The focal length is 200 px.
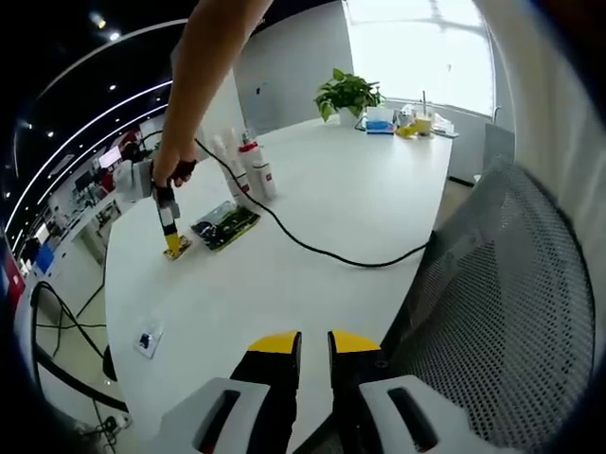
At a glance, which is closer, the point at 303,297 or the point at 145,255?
the point at 303,297

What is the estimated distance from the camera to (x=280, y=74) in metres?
2.21

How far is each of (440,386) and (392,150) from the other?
0.68 m

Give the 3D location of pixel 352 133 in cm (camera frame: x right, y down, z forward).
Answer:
(19.6, -51.1, 86.0)

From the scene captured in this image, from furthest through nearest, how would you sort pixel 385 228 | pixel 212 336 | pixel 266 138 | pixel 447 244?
pixel 266 138 → pixel 385 228 → pixel 447 244 → pixel 212 336

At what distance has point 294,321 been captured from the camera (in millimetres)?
206

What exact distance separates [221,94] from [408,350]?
3084mm

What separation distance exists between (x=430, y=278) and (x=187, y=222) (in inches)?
19.75

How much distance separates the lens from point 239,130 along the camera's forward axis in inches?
13.97

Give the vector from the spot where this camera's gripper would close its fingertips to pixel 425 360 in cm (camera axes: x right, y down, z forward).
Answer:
(10.7, 6.2, 1.3)

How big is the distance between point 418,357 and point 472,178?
2505 millimetres

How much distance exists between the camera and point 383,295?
215 mm

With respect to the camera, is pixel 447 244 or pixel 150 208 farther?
pixel 150 208

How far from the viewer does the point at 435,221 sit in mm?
299

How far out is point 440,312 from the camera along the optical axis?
0.16 meters

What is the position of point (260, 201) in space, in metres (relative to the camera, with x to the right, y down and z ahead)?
(-0.110, -0.080, 0.416)

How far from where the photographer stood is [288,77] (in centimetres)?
220.0

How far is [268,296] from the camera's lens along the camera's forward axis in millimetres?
236

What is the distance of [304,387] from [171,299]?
0.771 ft

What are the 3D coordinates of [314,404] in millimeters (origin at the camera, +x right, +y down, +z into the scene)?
(2, 148, 134)

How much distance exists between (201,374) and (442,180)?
0.60 m

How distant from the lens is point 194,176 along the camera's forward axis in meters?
0.73

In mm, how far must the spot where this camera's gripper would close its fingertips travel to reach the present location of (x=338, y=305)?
99

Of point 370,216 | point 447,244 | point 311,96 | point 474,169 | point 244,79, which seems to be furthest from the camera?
point 244,79

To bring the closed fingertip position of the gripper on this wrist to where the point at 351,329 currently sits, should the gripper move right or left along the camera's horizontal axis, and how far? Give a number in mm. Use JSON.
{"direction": "right", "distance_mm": 44}

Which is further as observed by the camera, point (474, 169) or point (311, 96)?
point (311, 96)

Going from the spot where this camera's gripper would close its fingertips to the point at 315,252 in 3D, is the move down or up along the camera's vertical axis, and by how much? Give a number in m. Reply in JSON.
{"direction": "up", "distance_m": 0.032}
